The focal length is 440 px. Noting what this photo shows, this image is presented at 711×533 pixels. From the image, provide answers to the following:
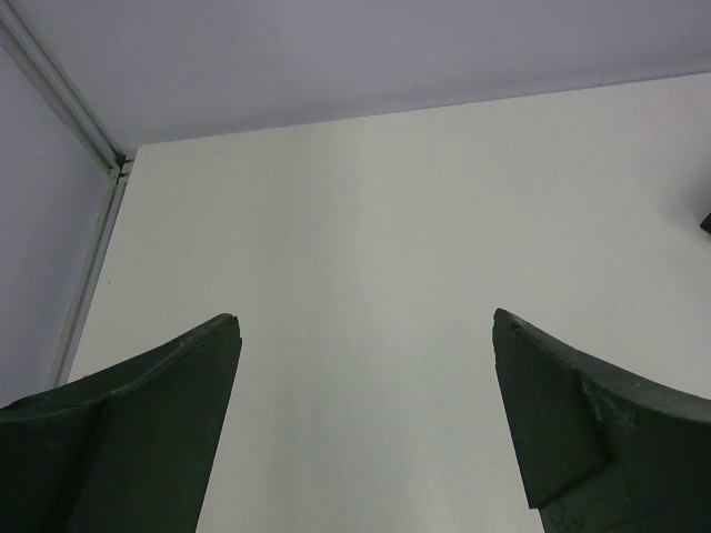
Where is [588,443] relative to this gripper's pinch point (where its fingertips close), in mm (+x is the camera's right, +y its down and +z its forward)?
(43, 15, -65)

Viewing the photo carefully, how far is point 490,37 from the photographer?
1.942 ft

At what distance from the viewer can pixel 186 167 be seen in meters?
0.63

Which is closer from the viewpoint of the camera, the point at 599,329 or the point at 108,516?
the point at 108,516

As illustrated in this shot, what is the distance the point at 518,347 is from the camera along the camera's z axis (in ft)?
0.40

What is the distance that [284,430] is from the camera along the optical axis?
40.1cm

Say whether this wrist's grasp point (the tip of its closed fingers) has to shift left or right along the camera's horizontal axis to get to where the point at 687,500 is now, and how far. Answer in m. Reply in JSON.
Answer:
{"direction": "right", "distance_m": 0.045}

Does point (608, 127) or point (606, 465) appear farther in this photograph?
point (608, 127)

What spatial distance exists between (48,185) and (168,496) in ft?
2.00

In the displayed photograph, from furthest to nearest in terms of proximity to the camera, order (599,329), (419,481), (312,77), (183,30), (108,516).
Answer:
1. (312,77)
2. (183,30)
3. (599,329)
4. (419,481)
5. (108,516)

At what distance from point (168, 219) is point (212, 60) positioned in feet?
0.73

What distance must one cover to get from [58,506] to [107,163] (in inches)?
28.68

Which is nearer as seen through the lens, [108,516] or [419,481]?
[108,516]

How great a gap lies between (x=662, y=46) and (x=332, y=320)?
626 millimetres

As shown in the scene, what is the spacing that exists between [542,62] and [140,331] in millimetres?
649

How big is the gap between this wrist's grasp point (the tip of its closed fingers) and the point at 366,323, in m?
0.31

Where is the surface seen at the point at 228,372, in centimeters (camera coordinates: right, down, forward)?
(-4.2, 3.3, 13.6)

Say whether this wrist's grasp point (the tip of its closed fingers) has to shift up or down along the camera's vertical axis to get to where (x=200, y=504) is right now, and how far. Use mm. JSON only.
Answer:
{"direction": "down", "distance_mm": 45}

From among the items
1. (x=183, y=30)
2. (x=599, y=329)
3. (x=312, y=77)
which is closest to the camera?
(x=599, y=329)

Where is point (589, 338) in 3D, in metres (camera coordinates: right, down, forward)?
(0.224, 0.070, 0.423)

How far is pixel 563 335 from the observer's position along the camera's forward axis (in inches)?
16.79

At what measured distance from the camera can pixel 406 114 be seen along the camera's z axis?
0.64 metres

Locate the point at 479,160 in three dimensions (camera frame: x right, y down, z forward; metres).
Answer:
(0.157, -0.142, 0.576)

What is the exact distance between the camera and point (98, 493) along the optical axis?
0.07m

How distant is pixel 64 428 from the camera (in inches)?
2.51

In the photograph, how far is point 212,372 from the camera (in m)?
0.12

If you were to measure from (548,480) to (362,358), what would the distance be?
337 mm
